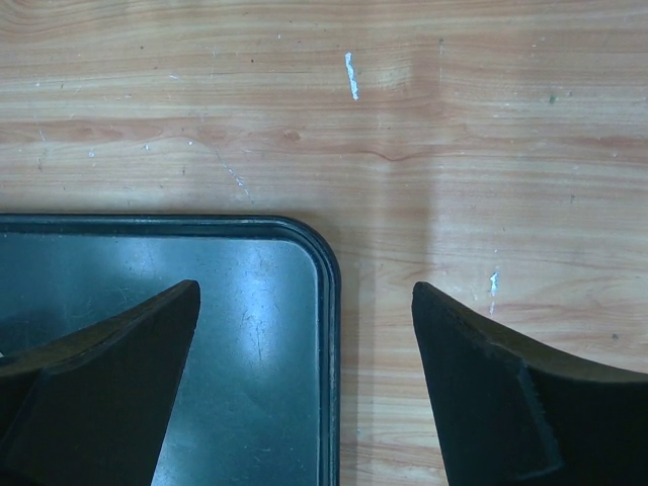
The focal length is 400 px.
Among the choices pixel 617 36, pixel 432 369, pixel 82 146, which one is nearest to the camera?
pixel 432 369

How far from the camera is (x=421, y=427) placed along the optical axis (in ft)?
0.790

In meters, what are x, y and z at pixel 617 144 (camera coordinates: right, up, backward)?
(0.156, 0.051, -0.205)

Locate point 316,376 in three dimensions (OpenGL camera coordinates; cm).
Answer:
(-0.3, -8.5, -24.6)

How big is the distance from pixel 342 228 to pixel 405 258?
4.1cm

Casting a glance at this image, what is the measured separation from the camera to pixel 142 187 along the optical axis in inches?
9.80

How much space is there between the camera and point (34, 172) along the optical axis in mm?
259

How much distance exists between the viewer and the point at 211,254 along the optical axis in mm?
247

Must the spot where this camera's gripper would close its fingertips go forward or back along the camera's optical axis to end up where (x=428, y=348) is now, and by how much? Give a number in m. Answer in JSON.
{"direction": "back", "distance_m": 0.021}

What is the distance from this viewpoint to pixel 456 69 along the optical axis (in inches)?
8.36

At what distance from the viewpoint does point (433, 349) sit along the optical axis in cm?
12.3

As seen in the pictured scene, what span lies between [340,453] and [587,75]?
0.855 ft

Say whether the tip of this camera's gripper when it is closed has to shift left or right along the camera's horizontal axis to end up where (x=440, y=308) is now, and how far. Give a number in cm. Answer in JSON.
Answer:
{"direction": "right", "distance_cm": 4.2}

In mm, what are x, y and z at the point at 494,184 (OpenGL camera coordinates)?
(96, 31, -217)

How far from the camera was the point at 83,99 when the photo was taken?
9.74 inches

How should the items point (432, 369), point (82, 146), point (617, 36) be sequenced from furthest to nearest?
point (82, 146) > point (617, 36) > point (432, 369)

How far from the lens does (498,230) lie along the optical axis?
22.0cm

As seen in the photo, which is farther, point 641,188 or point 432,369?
point 641,188

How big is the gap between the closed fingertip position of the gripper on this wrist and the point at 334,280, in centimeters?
6.7

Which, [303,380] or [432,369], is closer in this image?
[432,369]

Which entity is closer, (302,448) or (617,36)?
(617,36)

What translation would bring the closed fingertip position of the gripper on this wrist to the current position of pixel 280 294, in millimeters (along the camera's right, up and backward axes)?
(-18, -13, -94)

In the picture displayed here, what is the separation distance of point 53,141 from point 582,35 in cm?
31.7

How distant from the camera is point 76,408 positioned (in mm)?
75

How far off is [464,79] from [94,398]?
21.7 cm

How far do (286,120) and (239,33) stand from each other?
5.7 cm

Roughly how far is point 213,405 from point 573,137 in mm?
269
